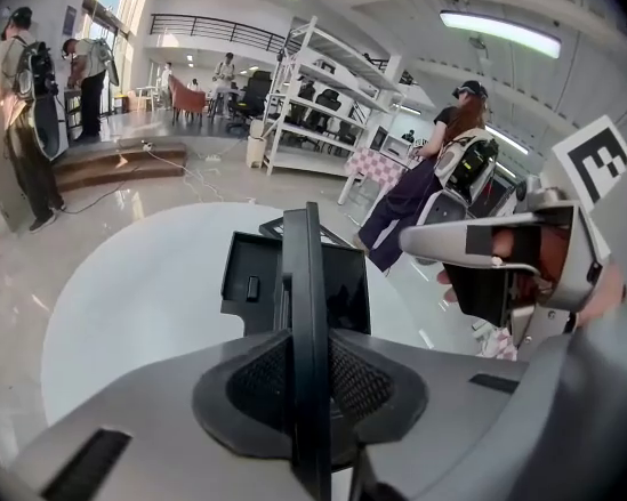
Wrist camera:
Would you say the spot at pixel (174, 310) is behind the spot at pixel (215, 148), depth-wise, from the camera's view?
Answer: no
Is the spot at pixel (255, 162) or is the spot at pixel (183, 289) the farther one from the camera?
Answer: spot at pixel (255, 162)
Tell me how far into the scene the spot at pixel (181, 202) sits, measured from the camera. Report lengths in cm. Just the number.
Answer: 118
